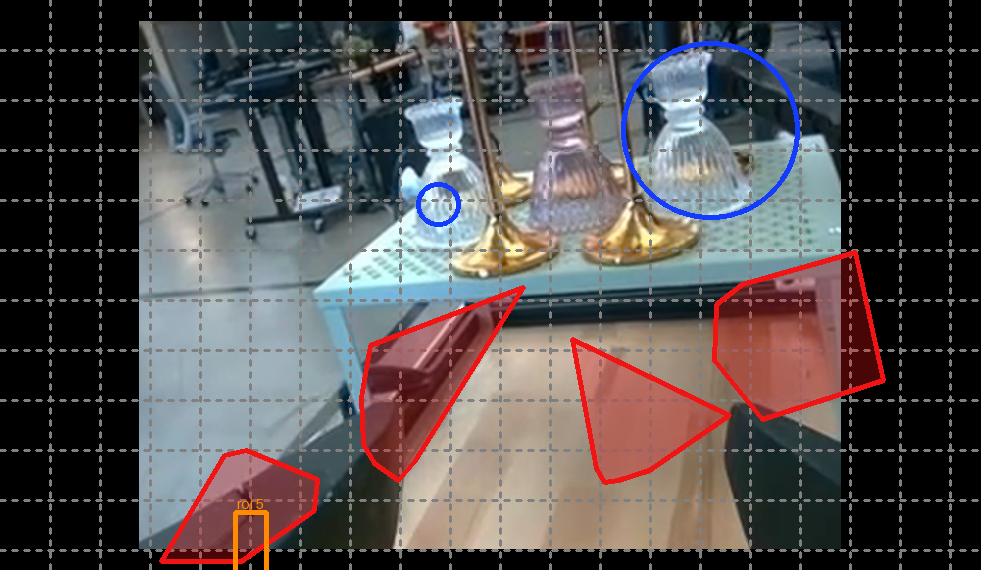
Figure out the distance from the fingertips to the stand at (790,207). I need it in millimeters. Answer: 346 mm.
